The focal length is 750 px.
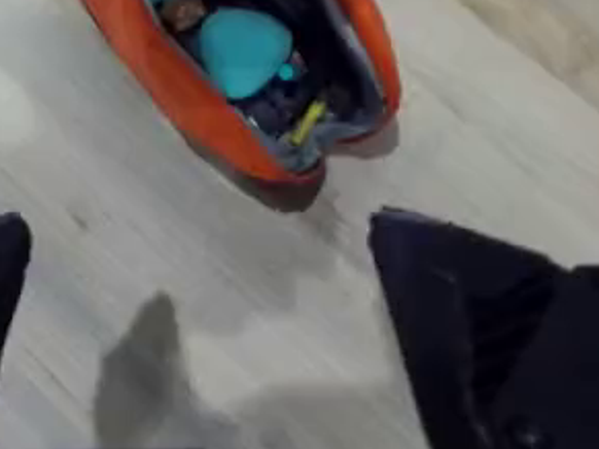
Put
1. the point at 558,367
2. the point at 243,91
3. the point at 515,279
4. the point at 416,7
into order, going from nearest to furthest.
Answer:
the point at 558,367
the point at 515,279
the point at 243,91
the point at 416,7

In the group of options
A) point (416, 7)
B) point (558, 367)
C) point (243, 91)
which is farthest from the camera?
point (416, 7)

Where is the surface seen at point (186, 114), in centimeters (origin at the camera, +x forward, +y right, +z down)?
(30.5, -4.7, -4.5)

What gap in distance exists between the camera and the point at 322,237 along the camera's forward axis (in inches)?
14.58

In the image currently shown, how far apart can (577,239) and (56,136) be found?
25.7 cm

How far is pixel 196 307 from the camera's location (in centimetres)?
36.3

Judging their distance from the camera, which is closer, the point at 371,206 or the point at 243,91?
the point at 243,91

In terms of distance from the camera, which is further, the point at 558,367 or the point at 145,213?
the point at 145,213

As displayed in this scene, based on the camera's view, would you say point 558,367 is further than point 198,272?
No

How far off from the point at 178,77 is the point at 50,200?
112 mm

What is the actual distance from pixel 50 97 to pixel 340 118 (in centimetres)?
15.1

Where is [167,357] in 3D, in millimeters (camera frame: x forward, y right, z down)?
(359, -63, 63)

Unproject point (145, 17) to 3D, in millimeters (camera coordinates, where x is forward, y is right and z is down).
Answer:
(299, -63, -85)

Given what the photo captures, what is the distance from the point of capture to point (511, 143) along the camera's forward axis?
14.99 inches

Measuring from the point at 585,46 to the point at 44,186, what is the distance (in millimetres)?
278

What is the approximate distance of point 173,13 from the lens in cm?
34.7

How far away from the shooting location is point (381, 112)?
0.326m

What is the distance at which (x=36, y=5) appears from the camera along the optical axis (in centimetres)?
38.1

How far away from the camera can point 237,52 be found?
336 millimetres

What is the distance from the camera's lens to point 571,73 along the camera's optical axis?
387 millimetres

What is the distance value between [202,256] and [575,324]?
256 mm

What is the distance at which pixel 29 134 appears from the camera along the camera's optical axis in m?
0.371

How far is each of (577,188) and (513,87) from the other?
5.7 centimetres
